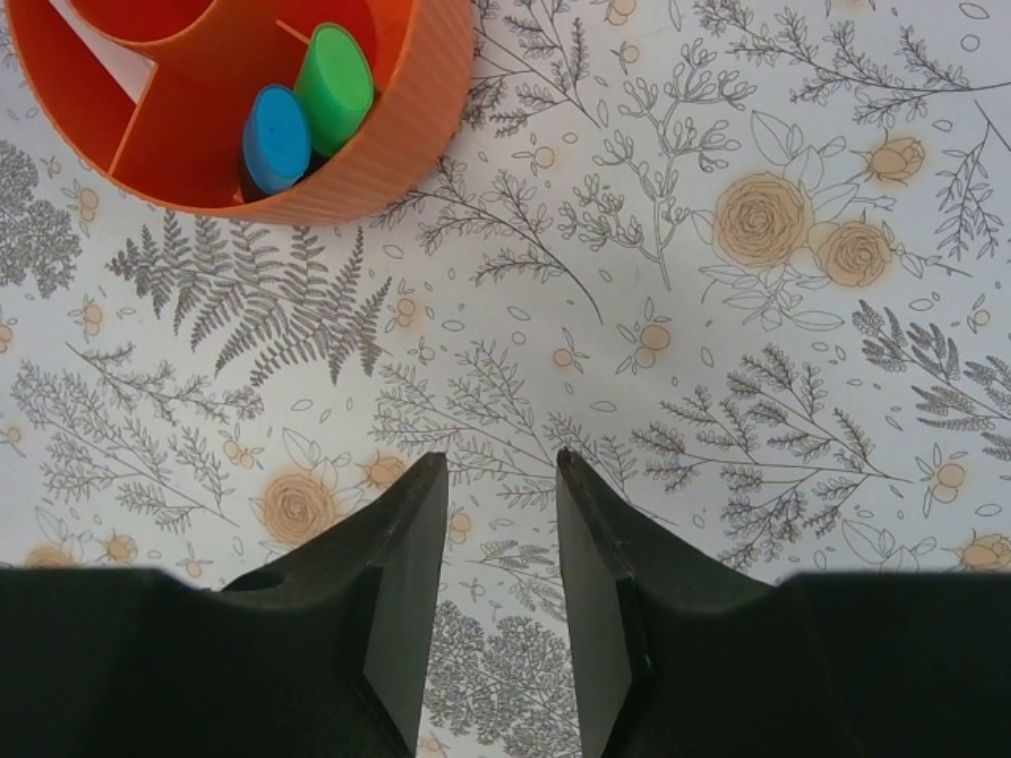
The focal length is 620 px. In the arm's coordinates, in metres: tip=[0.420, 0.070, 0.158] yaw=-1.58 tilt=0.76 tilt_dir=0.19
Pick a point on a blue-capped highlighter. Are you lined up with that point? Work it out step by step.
Blue-capped highlighter: at (275, 135)
Going straight down, the gripper lands at: (561, 387)
Offset right in the picture ≈ -0.070 m
Offset up in the picture ≈ 0.085 m
Picture right, in the arm's axes = (cos(yaw), sin(yaw)) = (cos(-1.58), sin(-1.58)) = (-0.009, -1.000)
Picture up, in the arm's axes = (-sin(yaw), cos(yaw)) = (1.000, -0.009)
Move = offset right · picture right + offset up · picture up = -0.070 · (-0.009, -1.000) + 0.085 · (1.000, -0.009) = (0.086, 0.069) m
New position = tip + move = (0.420, 0.070) + (0.086, 0.069) = (0.506, 0.139) m
Distance to move = √(0.086² + 0.069²) = 0.110 m
Lined up (within 0.02 m)? 0.110 ≥ 0.02, so no
